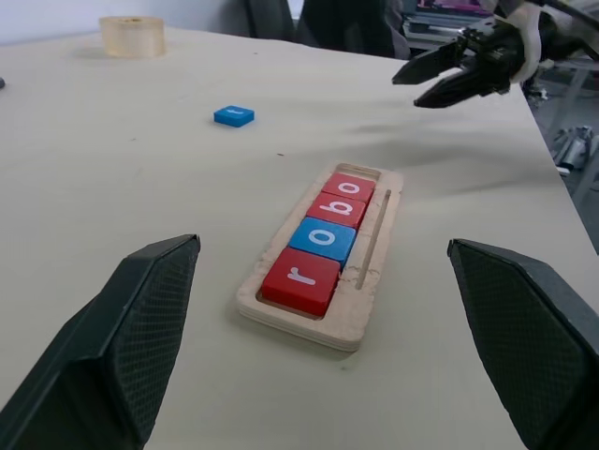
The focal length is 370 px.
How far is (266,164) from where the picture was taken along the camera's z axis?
27.9cm

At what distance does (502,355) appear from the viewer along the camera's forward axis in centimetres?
7.7

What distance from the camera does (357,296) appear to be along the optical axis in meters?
0.16

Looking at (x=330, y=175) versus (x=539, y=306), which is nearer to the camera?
(x=539, y=306)

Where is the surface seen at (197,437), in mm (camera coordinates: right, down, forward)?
(-30, 62, 108)

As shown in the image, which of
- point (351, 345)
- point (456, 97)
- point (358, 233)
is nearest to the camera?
point (351, 345)

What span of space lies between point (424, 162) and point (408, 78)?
0.12m

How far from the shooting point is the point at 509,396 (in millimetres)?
74

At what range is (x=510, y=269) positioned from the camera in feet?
0.24

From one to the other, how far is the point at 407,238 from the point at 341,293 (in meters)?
0.07

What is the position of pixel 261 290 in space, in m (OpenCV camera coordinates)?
(-0.016, 0.027, 0.161)

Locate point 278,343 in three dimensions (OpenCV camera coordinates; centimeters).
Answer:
(-0.8, 4.7, 14.8)

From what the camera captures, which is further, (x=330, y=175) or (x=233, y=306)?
(x=330, y=175)

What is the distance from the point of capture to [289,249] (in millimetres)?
179

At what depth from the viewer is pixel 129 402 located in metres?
0.06

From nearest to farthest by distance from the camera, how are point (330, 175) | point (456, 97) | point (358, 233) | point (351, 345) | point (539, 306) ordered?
point (539, 306) < point (351, 345) < point (358, 233) < point (330, 175) < point (456, 97)

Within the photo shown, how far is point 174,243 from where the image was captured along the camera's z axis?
8.8 cm

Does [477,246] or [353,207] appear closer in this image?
[477,246]

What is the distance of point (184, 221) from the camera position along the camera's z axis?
0.21 metres

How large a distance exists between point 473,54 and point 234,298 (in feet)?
0.95

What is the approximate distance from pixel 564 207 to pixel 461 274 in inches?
8.64

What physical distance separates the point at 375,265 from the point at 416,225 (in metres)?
0.06

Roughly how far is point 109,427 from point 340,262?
0.413 feet
